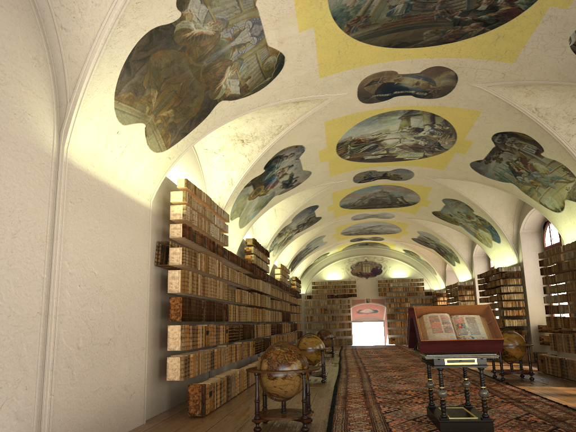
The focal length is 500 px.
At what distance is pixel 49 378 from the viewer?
6.31 meters

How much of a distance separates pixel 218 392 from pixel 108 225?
4578 millimetres

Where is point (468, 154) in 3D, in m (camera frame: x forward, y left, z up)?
(16.44, -5.96, 2.36)

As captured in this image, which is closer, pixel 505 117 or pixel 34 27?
pixel 34 27

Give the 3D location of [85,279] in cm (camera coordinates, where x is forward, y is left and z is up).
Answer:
(729, 296, -79)

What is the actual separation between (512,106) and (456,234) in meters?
16.3

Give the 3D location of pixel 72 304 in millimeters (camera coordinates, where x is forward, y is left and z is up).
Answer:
(6918, 2985, -1091)

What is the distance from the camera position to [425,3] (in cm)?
922

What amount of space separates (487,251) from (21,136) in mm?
22350

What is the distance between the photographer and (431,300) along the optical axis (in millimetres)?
37152

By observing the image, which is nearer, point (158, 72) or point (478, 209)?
point (158, 72)

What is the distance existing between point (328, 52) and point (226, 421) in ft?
24.8

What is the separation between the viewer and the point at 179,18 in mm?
7431

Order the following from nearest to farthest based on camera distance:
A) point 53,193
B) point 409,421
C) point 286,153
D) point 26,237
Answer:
point 26,237, point 53,193, point 409,421, point 286,153

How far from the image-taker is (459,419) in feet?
25.7

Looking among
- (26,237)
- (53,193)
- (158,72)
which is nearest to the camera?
(26,237)

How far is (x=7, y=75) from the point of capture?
5.89 meters

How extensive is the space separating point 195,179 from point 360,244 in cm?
2581

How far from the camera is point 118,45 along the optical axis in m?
6.93

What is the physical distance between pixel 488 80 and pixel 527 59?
4.14ft

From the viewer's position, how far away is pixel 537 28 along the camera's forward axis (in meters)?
9.59

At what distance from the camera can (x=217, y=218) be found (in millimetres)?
13089

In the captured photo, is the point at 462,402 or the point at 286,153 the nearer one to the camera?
the point at 462,402
